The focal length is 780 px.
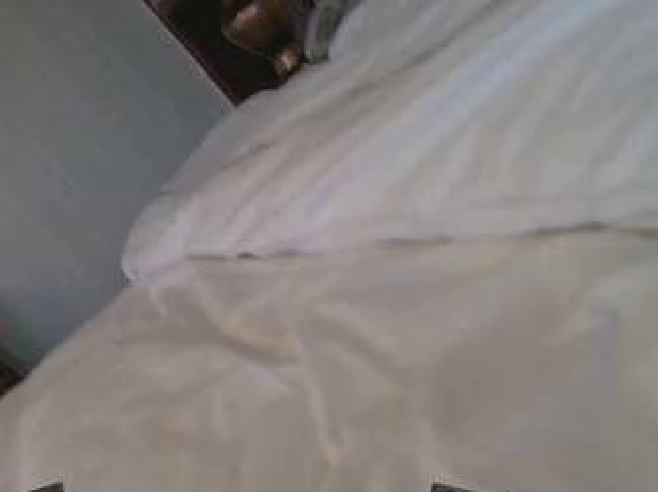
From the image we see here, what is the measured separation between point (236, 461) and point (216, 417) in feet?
0.244

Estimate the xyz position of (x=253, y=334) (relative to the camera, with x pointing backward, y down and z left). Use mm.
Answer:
(-690, 80, 68)

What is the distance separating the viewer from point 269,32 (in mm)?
2407

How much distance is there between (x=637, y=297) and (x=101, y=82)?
11.168 ft

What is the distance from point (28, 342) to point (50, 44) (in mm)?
1330

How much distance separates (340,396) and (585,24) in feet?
0.819

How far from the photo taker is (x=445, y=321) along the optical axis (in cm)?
47.3

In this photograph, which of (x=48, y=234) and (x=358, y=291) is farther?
(x=48, y=234)

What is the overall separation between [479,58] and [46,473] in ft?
1.857

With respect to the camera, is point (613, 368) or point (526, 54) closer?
point (613, 368)

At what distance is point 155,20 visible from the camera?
3562 mm

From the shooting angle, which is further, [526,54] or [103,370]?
[103,370]

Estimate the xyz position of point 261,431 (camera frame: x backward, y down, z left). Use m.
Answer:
(-0.529, 0.130, 0.046)

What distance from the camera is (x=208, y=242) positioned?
3.361 ft

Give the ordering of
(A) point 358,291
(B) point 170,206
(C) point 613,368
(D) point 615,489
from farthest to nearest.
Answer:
(B) point 170,206 → (A) point 358,291 → (C) point 613,368 → (D) point 615,489

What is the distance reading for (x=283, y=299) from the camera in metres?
0.704

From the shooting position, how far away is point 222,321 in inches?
31.28

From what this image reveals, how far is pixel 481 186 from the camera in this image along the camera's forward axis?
1.595 feet

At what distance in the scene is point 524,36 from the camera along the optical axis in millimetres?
465

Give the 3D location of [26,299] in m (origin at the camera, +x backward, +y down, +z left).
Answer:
(-3.305, 0.234, 1.345)

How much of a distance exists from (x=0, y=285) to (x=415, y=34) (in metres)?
2.964

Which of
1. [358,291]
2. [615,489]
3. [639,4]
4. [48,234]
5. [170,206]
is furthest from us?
[48,234]

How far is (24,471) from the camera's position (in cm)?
81.3
